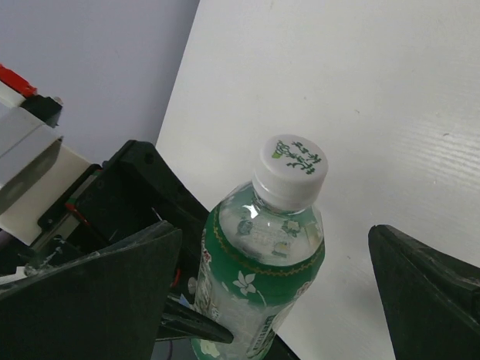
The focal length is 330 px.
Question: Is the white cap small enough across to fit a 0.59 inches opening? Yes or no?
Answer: no

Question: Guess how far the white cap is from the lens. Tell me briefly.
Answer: Roughly 5.3 inches.

